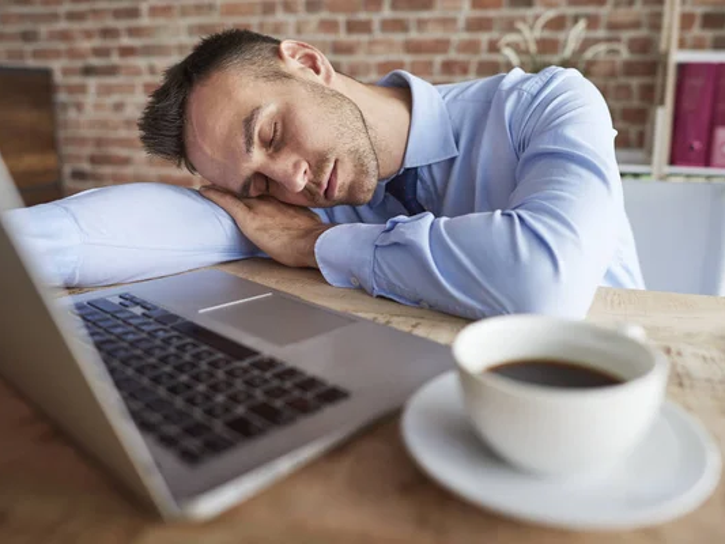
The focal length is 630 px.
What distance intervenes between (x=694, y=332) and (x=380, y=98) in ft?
2.64

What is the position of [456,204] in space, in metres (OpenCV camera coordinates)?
(0.18, -0.13, 1.22)

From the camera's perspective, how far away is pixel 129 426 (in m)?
0.43

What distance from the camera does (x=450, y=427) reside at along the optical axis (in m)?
0.44

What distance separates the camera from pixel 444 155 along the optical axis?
1217mm

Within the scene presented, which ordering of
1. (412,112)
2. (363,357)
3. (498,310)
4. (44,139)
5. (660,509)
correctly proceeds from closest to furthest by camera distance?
(660,509), (363,357), (498,310), (412,112), (44,139)

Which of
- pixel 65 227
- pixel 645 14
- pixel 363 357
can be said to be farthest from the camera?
pixel 645 14

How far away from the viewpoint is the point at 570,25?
8.00 feet

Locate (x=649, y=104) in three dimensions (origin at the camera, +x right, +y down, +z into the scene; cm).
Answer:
(110, -64, 244)

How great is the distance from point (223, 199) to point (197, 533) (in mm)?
798

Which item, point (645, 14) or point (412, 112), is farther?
point (645, 14)

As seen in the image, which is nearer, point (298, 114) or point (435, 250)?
point (435, 250)

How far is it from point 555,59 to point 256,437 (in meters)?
2.36

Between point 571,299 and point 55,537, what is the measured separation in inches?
22.4

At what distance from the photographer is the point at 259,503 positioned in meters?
0.40

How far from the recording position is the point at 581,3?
2.41 metres

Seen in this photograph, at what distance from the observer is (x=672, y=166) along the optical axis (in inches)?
89.7

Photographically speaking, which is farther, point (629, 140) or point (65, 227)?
point (629, 140)

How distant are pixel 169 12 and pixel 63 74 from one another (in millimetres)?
709

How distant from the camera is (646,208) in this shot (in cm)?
143

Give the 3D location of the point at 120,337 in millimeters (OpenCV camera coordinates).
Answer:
(-242, 66, 630)

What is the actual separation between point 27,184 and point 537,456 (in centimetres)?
316

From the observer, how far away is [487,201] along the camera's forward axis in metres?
1.16
